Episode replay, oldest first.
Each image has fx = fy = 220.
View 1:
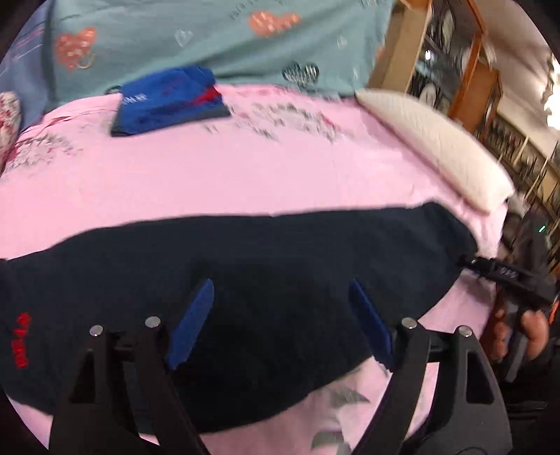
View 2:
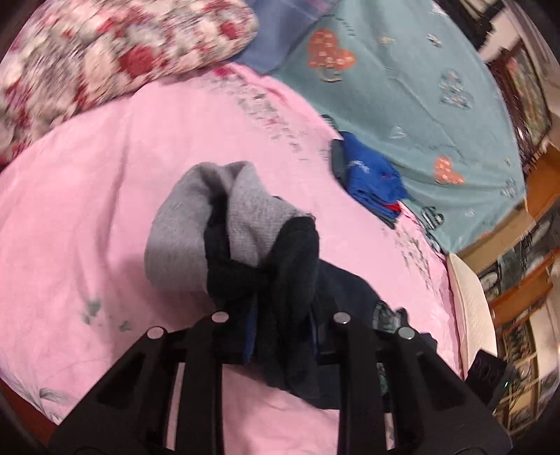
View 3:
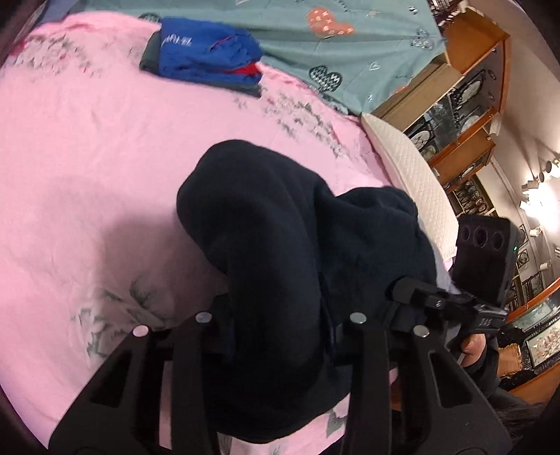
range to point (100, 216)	132 millimetres
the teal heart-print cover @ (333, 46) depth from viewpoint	510 millimetres
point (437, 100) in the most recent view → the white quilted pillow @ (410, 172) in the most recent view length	531 millimetres
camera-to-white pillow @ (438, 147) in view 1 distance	515 millimetres
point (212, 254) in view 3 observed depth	108 millimetres
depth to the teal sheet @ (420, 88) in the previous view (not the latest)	468 millimetres
